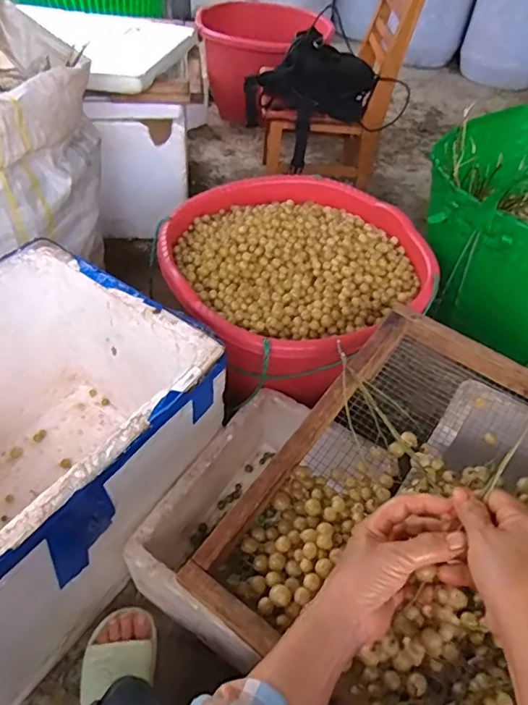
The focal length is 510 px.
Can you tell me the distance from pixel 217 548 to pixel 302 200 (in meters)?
0.77

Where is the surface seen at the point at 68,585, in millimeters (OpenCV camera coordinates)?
(-234, 279, 615)

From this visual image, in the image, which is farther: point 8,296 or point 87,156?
point 87,156

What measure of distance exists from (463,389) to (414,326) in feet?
0.35

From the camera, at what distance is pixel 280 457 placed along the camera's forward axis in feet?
1.85

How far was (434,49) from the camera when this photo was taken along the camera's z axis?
2.25 metres

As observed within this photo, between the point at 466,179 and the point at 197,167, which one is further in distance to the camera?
the point at 197,167

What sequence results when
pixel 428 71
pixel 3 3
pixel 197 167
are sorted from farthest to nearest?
pixel 428 71, pixel 197 167, pixel 3 3

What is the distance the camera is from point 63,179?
0.90m

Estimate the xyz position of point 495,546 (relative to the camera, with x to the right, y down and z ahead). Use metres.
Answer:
(0.166, 0.139, 0.367)

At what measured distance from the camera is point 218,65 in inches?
71.37

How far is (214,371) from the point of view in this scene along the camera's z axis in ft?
2.19

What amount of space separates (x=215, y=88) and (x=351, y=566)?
6.106ft

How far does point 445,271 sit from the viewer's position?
97.5cm

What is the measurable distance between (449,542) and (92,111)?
1077 millimetres

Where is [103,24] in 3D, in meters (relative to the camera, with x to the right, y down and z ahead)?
(-0.394, -0.801, 1.256)

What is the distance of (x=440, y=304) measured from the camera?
3.399 ft

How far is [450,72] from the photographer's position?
2296 millimetres

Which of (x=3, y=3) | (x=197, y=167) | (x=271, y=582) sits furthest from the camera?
(x=197, y=167)

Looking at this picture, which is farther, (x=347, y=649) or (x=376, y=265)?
(x=376, y=265)

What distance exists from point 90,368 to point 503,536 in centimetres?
74.0

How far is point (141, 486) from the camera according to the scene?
65.5 centimetres

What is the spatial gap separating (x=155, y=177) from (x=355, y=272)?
617 mm
